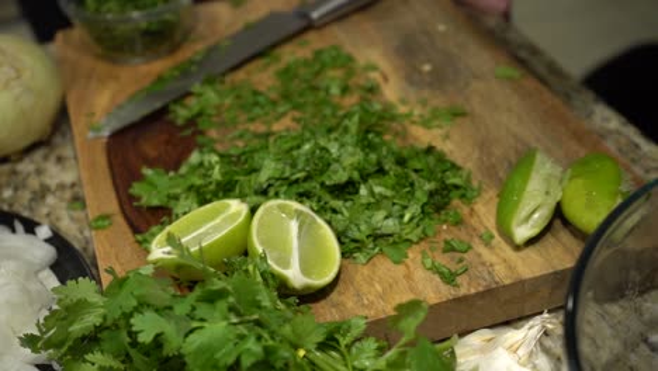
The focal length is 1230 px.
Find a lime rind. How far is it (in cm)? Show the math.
Position in the image: (529, 197)
Opposite edges: (512, 241), (546, 155)
Size in pixels = √((546 - 512)² + (241 - 155)²) = 92 px
Real size ≈ 4.9 cm
Distance from the camera = focal length · real size / size in pixels = 1230 · 4.9 / 92 = 65.5 cm
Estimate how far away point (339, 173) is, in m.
0.671
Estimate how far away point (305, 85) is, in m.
0.792
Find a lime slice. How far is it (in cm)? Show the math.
Position in the image: (204, 238)
Opposite edges: (152, 263), (250, 214)
Size in pixels = √((250 - 152)² + (263 - 214)²) = 110 px
Real size ≈ 5.7 cm
Distance from the camera = focal length · real size / size in pixels = 1230 · 5.7 / 110 = 63.7 cm
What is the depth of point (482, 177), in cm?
70.4
